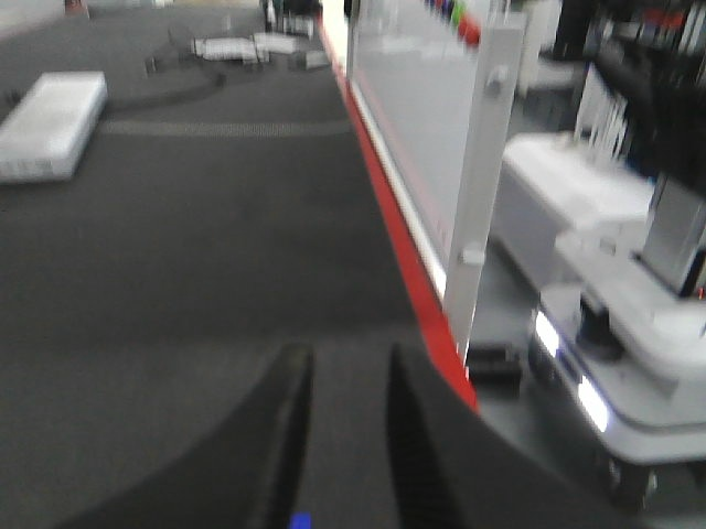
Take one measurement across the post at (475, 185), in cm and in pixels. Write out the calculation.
Physical span ~ 3.7 cm
Edges: (460, 183), (496, 189)
Span in pixels = sqrt((496 - 460)**2 + (189 - 183)**2) = 36 px
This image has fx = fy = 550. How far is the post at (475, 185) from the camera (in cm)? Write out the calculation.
Depth = focal length * physical span / span in pixels = 550 * 3.7 / 36 = 56.5 cm
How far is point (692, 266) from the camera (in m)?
1.083
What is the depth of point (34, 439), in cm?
48.9
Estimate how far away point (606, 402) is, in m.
1.165
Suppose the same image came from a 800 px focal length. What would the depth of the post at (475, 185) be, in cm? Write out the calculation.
Depth = focal length * physical span / span in pixels = 800 * 3.7 / 36 = 82.2 cm
